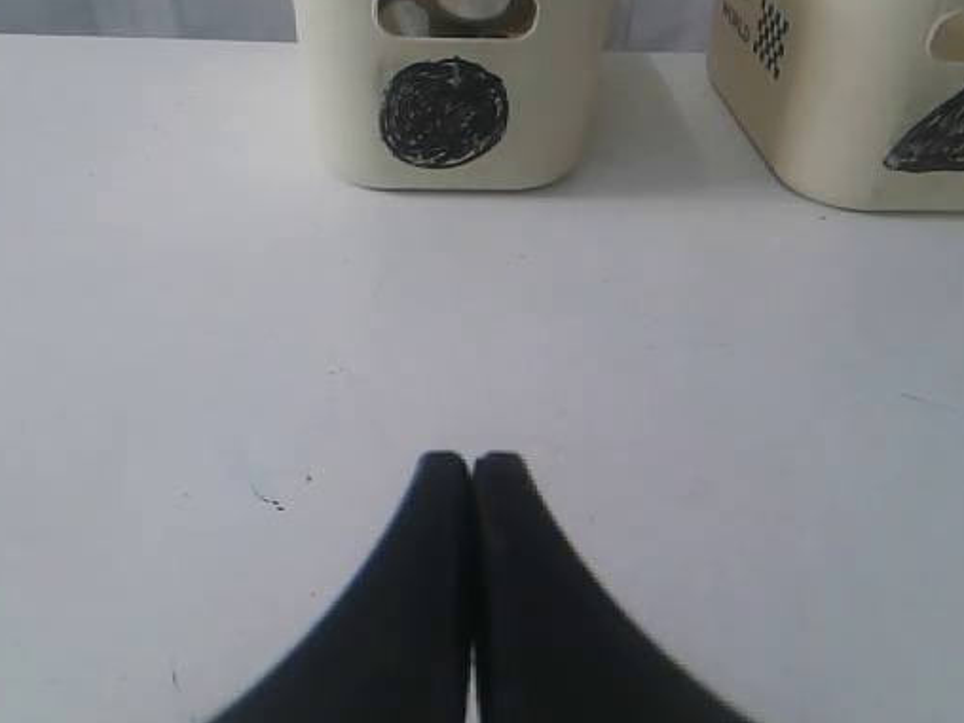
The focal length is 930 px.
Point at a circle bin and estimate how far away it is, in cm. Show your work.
Pixel: (446, 48)
Opposite edges: (298, 23), (606, 23)
Size in the image = 606 − 298 = 308 px
Physical size ≈ 15.4 cm
Depth = focal length × physical size / size in the image = 930 × 15.4 / 308 = 46.5 cm
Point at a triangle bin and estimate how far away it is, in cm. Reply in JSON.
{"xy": [898, 48], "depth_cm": 44.7}
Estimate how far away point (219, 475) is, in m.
0.340
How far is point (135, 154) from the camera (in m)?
0.544
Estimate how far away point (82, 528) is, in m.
0.318
